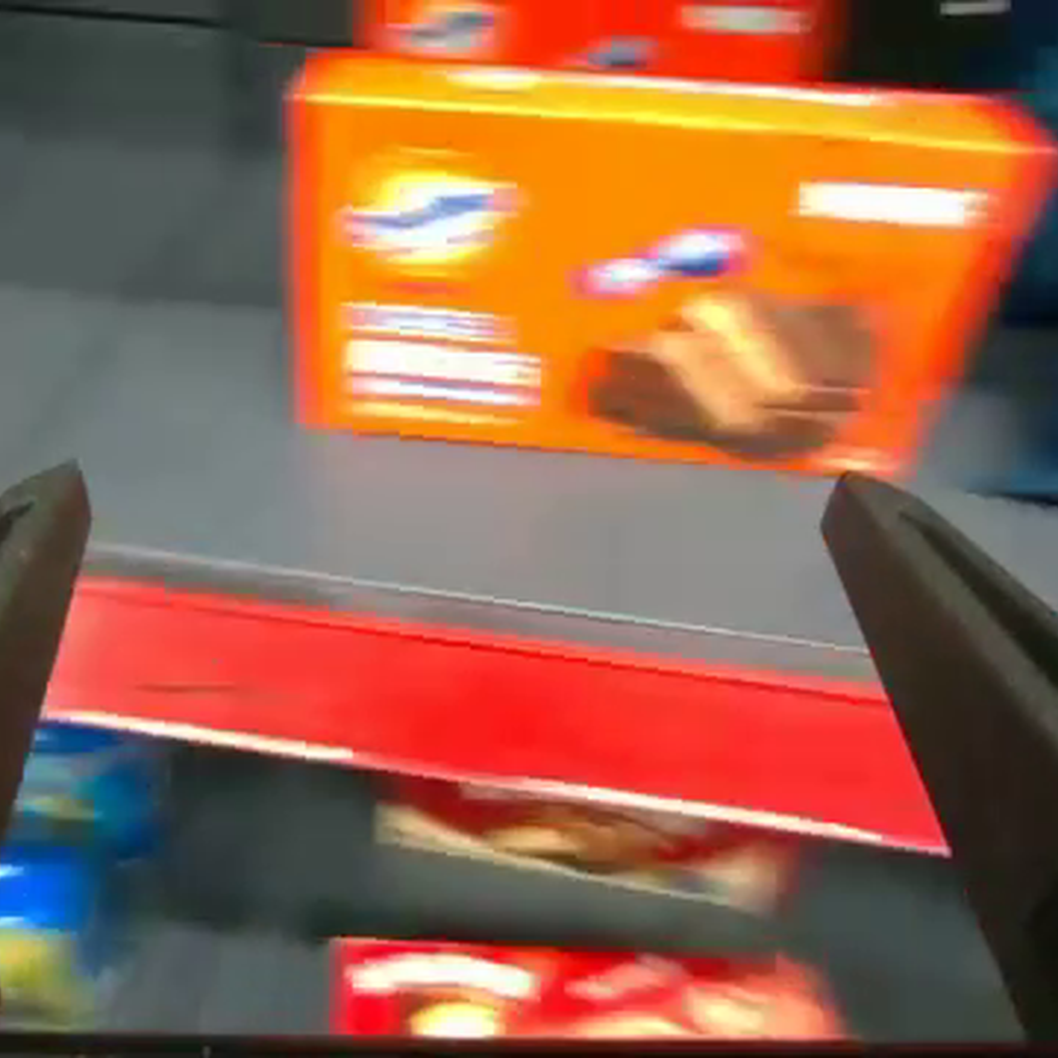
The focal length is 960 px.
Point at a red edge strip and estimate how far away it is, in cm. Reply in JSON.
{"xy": [756, 747], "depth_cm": 24.5}
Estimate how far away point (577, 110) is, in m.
0.240
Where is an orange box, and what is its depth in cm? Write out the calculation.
Pixel: (630, 265)
Edges: (650, 457), (676, 84)
Span in the image = sqrt((676 - 650)^2 + (457 - 84)^2) = 374 px
Actual span: about 10.5 cm
Depth = focal length * actual span / span in the image = 960 * 10.5 / 374 = 27.0 cm
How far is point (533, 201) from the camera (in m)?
0.254
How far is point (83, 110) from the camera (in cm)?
49.0
